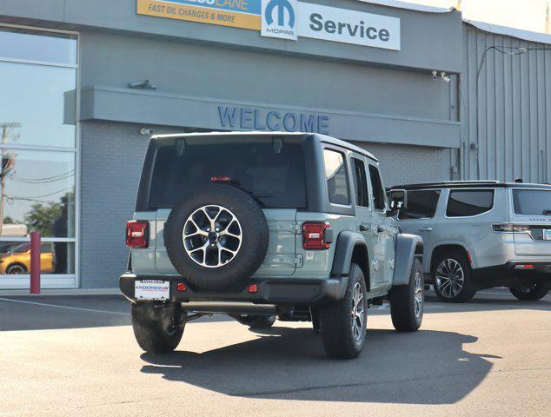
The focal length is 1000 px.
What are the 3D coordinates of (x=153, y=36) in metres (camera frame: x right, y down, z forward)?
(-2.60, -3.68, 21.30)

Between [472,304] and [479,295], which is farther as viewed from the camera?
[479,295]

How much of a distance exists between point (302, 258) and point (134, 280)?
1.55 meters

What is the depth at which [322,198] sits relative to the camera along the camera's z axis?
862cm

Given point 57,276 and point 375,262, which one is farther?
point 57,276

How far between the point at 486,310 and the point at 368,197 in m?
5.44

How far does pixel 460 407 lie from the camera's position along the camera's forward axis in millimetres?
6688

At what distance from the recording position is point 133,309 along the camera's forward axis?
30.2ft

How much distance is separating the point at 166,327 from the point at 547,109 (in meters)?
22.9

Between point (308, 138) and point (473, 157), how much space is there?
65.2 ft

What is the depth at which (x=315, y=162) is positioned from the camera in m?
8.71

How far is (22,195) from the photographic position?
19.9 m

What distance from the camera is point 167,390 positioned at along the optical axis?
23.9ft

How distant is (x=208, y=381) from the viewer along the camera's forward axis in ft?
25.4

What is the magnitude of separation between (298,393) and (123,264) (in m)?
14.2

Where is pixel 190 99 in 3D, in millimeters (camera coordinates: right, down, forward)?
(-1837, -2364, 21656)

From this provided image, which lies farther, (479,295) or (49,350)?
(479,295)

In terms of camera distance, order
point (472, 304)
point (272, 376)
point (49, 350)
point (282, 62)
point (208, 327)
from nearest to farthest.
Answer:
point (272, 376) → point (49, 350) → point (208, 327) → point (472, 304) → point (282, 62)

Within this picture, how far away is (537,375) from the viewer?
8.14 meters

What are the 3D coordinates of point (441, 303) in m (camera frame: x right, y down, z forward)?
(2.82, 1.62, 17.03)

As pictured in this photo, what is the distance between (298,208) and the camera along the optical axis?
28.3 feet

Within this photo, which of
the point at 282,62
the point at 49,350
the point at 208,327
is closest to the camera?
the point at 49,350

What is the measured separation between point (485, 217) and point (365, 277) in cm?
715
